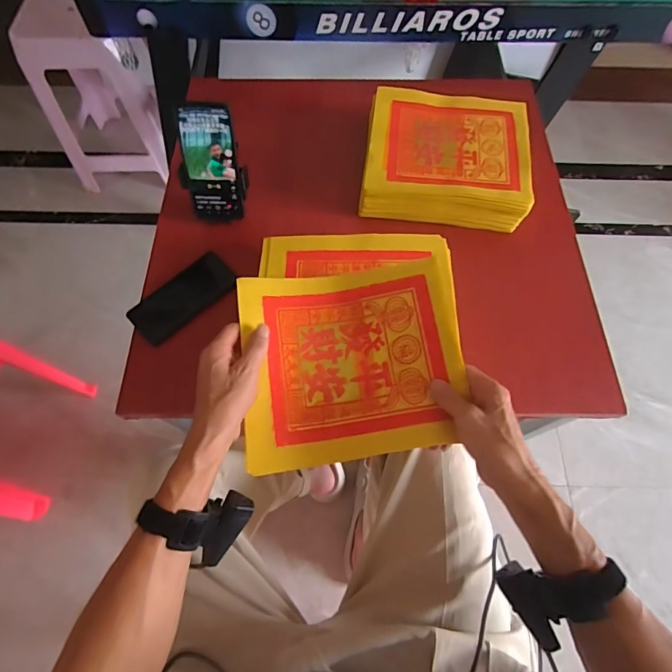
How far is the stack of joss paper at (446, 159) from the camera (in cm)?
69.9
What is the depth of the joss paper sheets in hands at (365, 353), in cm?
49.4
